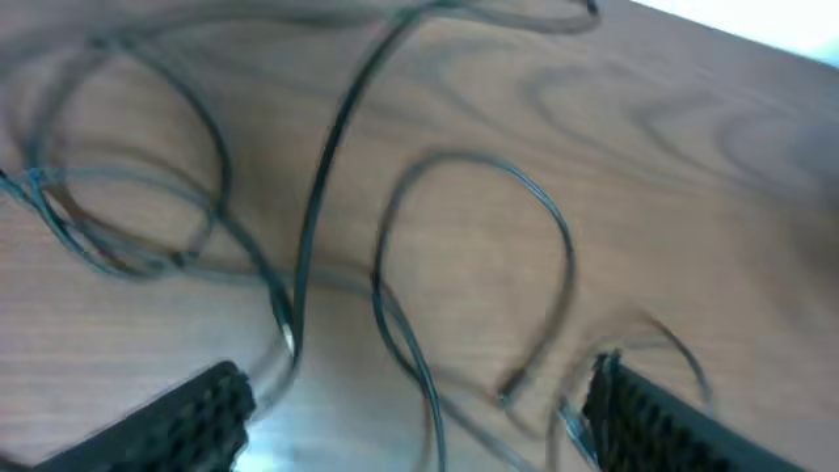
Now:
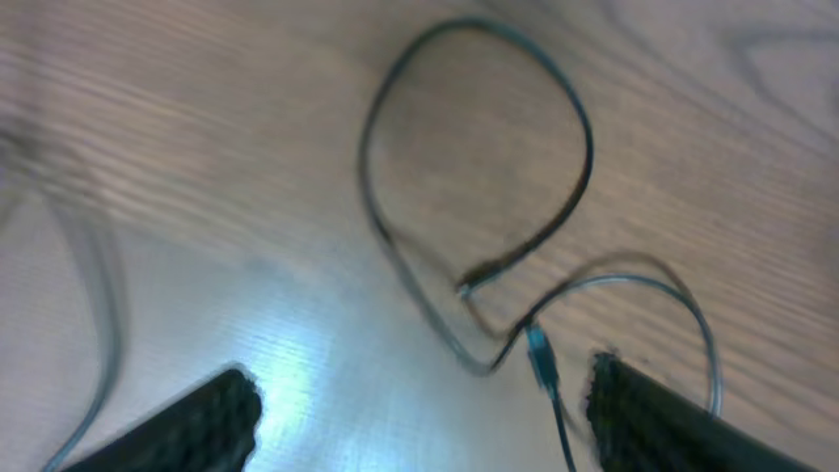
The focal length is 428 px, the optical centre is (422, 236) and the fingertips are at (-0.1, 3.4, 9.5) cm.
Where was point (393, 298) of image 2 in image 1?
[444, 436]
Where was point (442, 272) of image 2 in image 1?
[479, 392]
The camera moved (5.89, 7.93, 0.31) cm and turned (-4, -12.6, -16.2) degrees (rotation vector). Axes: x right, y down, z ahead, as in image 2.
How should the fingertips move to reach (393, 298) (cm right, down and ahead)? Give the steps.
Match in image 1: (444, 436)
Lens distortion: small
Corrected for the turn = (444, 436) rotated by (4, 12.6, 16.2) degrees = (484, 416)
Shift in y = 416 − 298 = 118 px
Pixels from centre = 416 − 236 = 180 px
Depth = (focal length × move down − pixels from centre × move ahead) ÷ shift = (428 × 7.93 − 180 × 0.31) ÷ 118 = (3394.04 − 55.8) ÷ 118 = 3338.24 ÷ 118 = 28.3 cm
Right of the camera = (x − centre x) × depth ÷ focal length = (393 − 422) × 28.3 ÷ 428 = -1.9 cm
Down from the camera = (y − centre y) × depth ÷ focal length = (298 − 236) × 28.3 ÷ 428 = 4.1 cm
Offset = (right, down, depth) − fingertips = (-1.9, 4.1, 28.3) − (-0.1, 3.4, 9.5) = (-1.8, 0.7, 18.8) cm
If I closed now, would that point be between the fingertips? no
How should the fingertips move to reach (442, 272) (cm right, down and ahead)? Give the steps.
Match in image 1: (479, 392)
Lens distortion: small
Corrected for the turn = (479, 392) rotated by (4, 12.6, 16.2) degrees = (532, 388)
Shift in y = 388 − 272 = 116 px
Pixels from centre = 388 − 236 = 152 px
Depth = (focal length × move down − pixels from centre × move ahead) ÷ shift = (428 × 7.93 − 152 × 0.31) ÷ 116 = (3394.04 − 47.12) ÷ 116 = 3346.92 ÷ 116 = 28.9 cm
Right of the camera = (x − centre x) × depth ÷ focal length = (442 − 422) × 28.9 ÷ 428 = 1.4 cm
Down from the camera = (y − centre y) × depth ÷ focal length = (272 − 236) × 28.9 ÷ 428 = 2.4 cm
Offset = (right, down, depth) − fingertips = (1.4, 2.4, 28.9) − (-0.1, 3.4, 9.5) = (1.5, -1.0, 19.4) cm
If I closed now, would that point be between the fingertips? no
